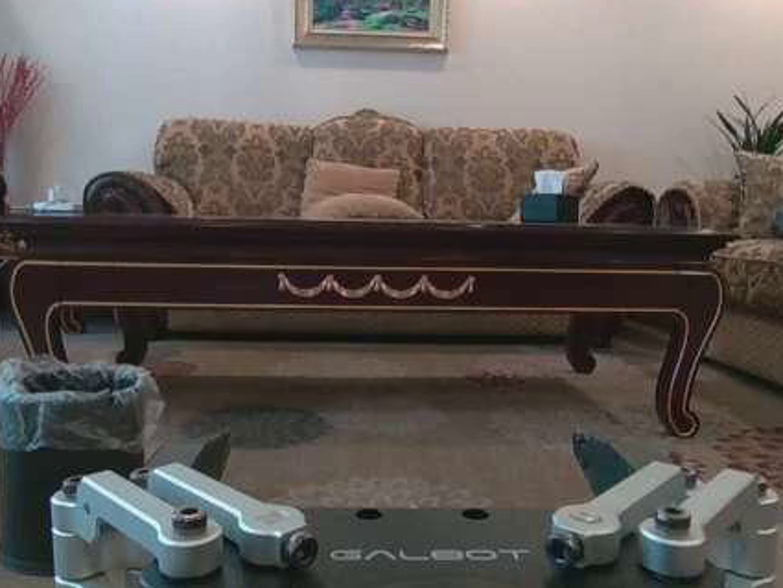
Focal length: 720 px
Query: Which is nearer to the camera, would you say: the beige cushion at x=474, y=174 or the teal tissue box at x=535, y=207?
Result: The teal tissue box is nearer.
